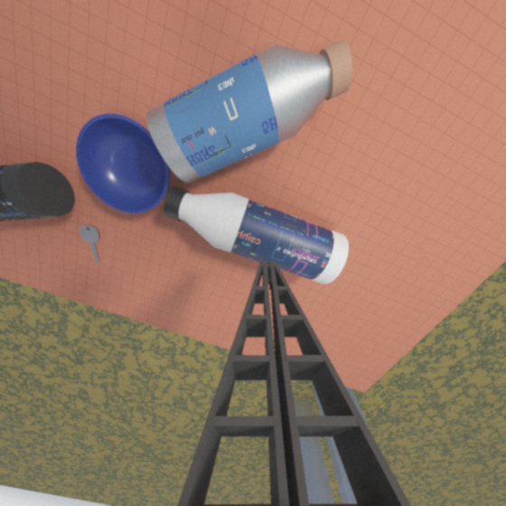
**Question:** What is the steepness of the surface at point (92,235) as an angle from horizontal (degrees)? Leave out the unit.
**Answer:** 1

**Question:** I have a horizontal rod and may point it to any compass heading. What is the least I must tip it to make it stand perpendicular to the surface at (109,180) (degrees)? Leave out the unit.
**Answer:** 42

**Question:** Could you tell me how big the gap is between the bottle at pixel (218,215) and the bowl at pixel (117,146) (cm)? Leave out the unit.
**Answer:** 0.5

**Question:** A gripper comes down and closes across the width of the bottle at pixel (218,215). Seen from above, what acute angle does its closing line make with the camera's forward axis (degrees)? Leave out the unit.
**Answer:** 20

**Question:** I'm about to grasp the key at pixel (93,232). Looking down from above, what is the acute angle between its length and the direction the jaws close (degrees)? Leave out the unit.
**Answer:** 84

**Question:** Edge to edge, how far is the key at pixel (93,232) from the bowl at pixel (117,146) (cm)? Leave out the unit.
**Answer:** 5.5

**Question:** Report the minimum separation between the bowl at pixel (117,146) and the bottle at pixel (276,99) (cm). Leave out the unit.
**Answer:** 0.9

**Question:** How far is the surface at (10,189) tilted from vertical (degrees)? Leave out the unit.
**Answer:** 80

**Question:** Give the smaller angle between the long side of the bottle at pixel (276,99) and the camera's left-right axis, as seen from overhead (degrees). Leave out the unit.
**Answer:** 21

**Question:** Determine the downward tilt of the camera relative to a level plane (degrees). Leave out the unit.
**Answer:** 66

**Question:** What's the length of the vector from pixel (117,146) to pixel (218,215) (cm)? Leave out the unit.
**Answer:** 12.6

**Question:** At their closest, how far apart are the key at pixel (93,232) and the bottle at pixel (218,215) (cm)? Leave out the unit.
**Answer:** 10.3

